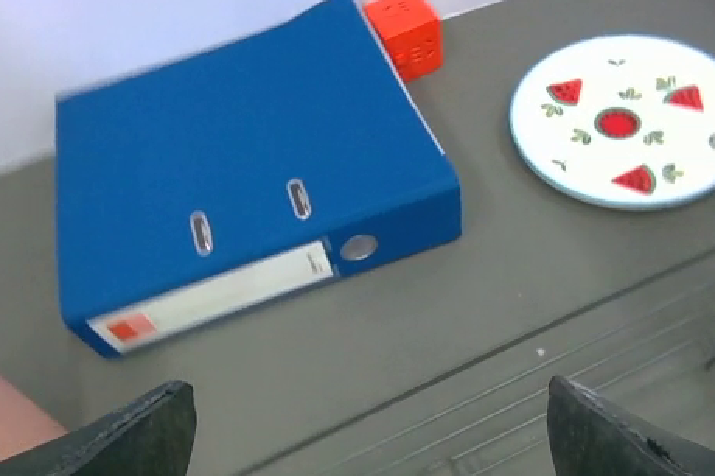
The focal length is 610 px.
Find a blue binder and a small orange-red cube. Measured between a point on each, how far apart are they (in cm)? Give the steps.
Blue binder: at (247, 198), depth ≈ 47.9 cm
Small orange-red cube: at (404, 30), depth ≈ 57.2 cm
Offset in the image plane ≈ 22.0 cm
Depth offset = 57.2 - 47.9 = 9.3 cm
Distance = sqrt(offset in the image plane^2 + depth offset^2) = sqrt(22.0^2 + 9.3^2) = 23.9 cm
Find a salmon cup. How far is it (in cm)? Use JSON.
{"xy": [10, 427], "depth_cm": 38.8}
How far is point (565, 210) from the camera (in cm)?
51.9
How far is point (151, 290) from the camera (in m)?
0.451
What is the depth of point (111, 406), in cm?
49.3
